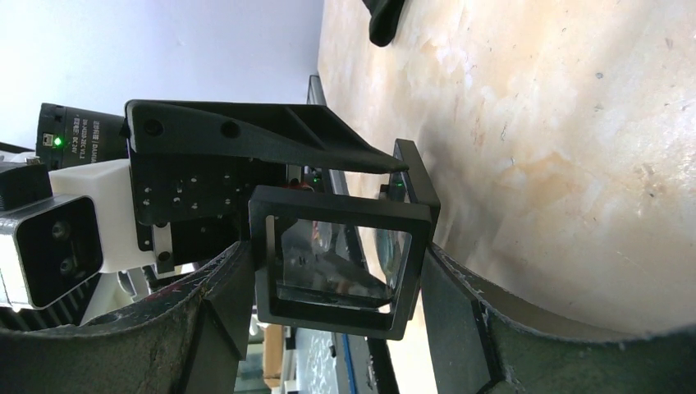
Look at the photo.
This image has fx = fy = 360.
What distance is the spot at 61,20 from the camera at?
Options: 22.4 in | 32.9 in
22.4 in
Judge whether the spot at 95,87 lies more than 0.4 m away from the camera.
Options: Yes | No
Yes
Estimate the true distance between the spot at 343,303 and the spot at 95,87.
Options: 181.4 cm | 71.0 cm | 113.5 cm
71.0 cm
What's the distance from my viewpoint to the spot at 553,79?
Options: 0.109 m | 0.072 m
0.109 m
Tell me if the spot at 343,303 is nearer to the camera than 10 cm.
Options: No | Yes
No
